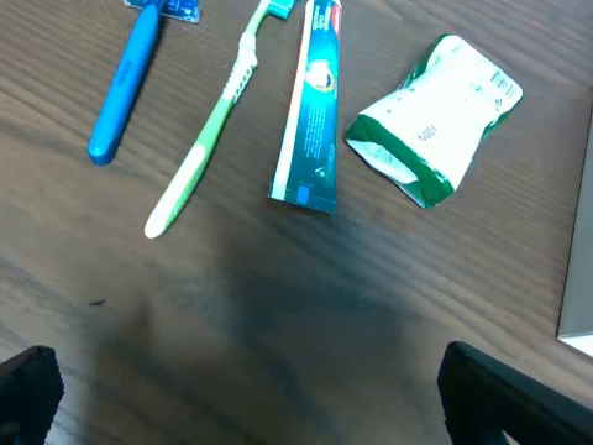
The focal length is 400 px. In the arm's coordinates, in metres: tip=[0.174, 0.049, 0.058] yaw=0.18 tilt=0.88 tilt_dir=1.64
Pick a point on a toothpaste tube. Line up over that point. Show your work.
Toothpaste tube: pixel (304, 181)
Going straight down, the gripper lands at: (211, 379)
Error right in the image: about 0.039 m
Error up in the image: about 0.088 m
Image right, in the arm's axes = (cos(yaw), sin(yaw)) = (cos(0.18), sin(0.18)) = (0.984, 0.179)
Image up, in the arm's axes = (-sin(yaw), cos(yaw)) = (-0.179, 0.984)
Move = error right * image right + error up * image up = 0.039 * (0.984, 0.179) + 0.088 * (-0.179, 0.984) = (0.023, 0.094) m
Target = tip + move = (0.174, 0.049) + (0.023, 0.094) = (0.197, 0.143) m
Distance to move = sqrt(0.023^2 + 0.094^2) = 0.097 m
Lined up before the move (within 0.02 m)? 0.097 >= 0.02, so no
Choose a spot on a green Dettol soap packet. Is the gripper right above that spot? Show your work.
Green Dettol soap packet: pixel (416, 134)
Going straight down, the gripper lands at: (211, 379)
Error right in the image: about 0.087 m
Error up in the image: about 0.105 m
Image right, in the arm's axes = (cos(yaw), sin(yaw)) = (cos(0.18), sin(0.18)) = (0.984, 0.179)
Image up, in the arm's axes = (-sin(yaw), cos(yaw)) = (-0.179, 0.984)
Move = error right * image right + error up * image up = 0.087 * (0.984, 0.179) + 0.105 * (-0.179, 0.984) = (0.067, 0.119) m
Target = tip + move = (0.174, 0.049) + (0.067, 0.119) = (0.241, 0.168) m
Distance to move = sqrt(0.067^2 + 0.119^2) = 0.137 m
Lined up (within 0.02 m)? 0.137 >= 0.02, so no
